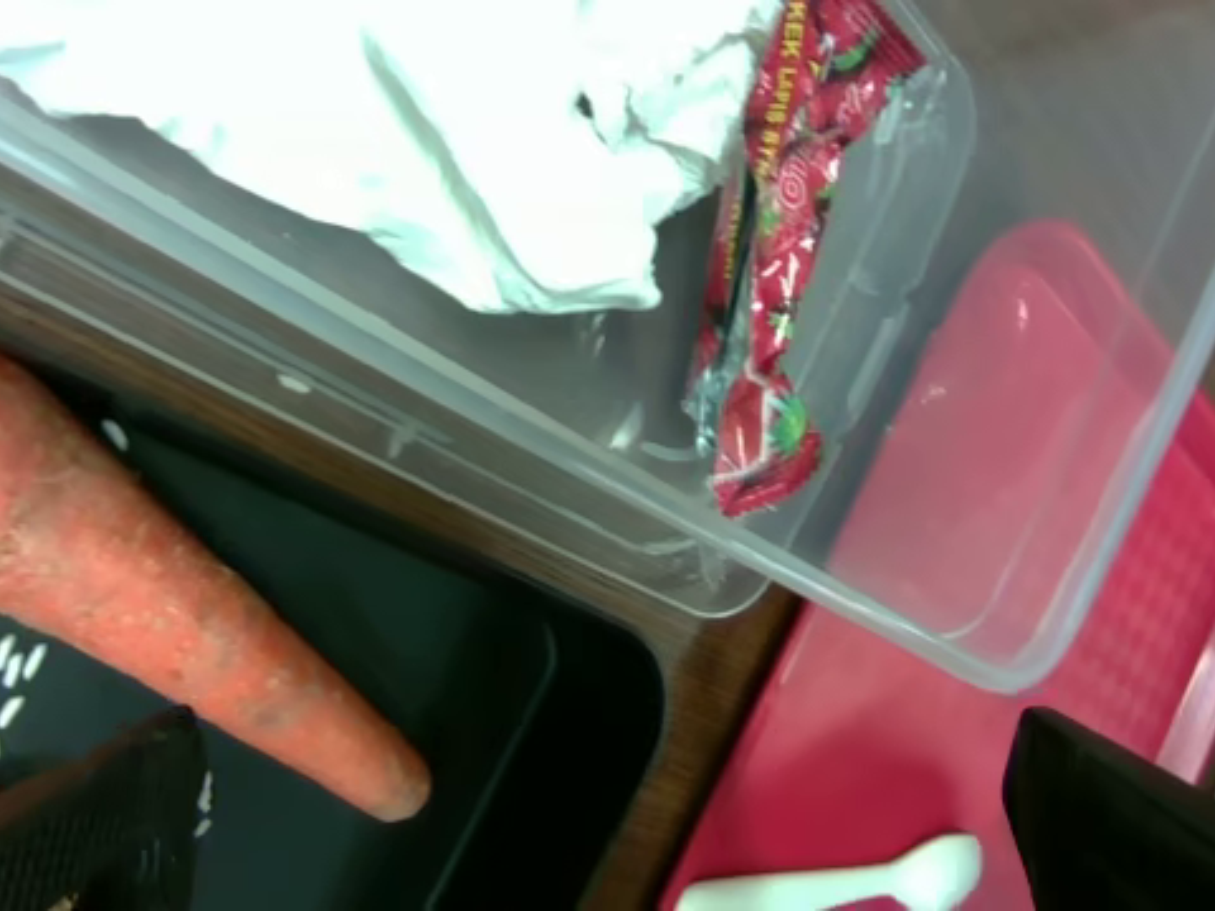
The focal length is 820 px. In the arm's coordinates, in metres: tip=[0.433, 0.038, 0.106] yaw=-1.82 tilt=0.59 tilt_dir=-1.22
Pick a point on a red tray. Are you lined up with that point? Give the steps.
Red tray: pixel (1069, 509)
Going straight down, the gripper lands at: (373, 541)
Gap right in the picture: about 0.118 m
Gap up in the picture: about 0.015 m
Picture right, in the arm's axes = (cos(yaw), sin(yaw)) = (cos(-1.82), sin(-1.82)) = (-0.247, -0.969)
Picture up, in the arm's axes = (-sin(yaw), cos(yaw)) = (0.969, -0.247)
Move = gap right * picture right + gap up * picture up = 0.118 * (-0.247, -0.969) + 0.015 * (0.969, -0.247) = (-0.015, -0.118) m
Target = tip + move = (0.433, 0.038) + (-0.015, -0.118) = (0.418, -0.080) m
Distance to move = sqrt((-0.015)^2 + (-0.118)^2) = 0.119 m
Lined up (within 0.02 m)? 0.119 >= 0.02, so no
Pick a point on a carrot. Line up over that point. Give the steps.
Carrot: pixel (84, 583)
Going straight down, the gripper lands at: (373, 541)
Gap right in the picture: about -0.056 m
Gap up in the picture: about 0.005 m, ignoring height (the point only appears below the landing spot because of the viewpoint)
Picture right, in the arm's axes = (cos(yaw), sin(yaw)) = (cos(-1.82), sin(-1.82)) = (-0.247, -0.969)
Picture up, in the arm's axes = (-sin(yaw), cos(yaw)) = (0.969, -0.247)
Move = gap right * picture right + gap up * picture up = -0.056 * (-0.247, -0.969) + 0.005 * (0.969, -0.247) = (0.019, 0.053) m
Target = tip + move = (0.433, 0.038) + (0.019, 0.053) = (0.452, 0.091) m
Distance to move = sqrt(0.019^2 + 0.053^2) = 0.056 m
Lined up to begin with (within 0.02 m)? 0.056 >= 0.02, so no
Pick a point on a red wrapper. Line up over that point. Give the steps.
Red wrapper: pixel (778, 282)
Going straight down, the gripper lands at: (373, 541)
Gap right in the picture: about 0.099 m
Gap up in the picture: about 0.063 m
Picture right, in the arm's axes = (cos(yaw), sin(yaw)) = (cos(-1.82), sin(-1.82)) = (-0.247, -0.969)
Picture up, in the arm's axes = (-sin(yaw), cos(yaw)) = (0.969, -0.247)
Move = gap right * picture right + gap up * picture up = 0.099 * (-0.247, -0.969) + 0.063 * (0.969, -0.247) = (0.037, -0.111) m
Target = tip + move = (0.433, 0.038) + (0.037, -0.111) = (0.470, -0.073) m
Distance to move = sqrt(0.037^2 + (-0.111)^2) = 0.117 m
Lined up to begin with (within 0.02 m)? 0.117 >= 0.02, so no
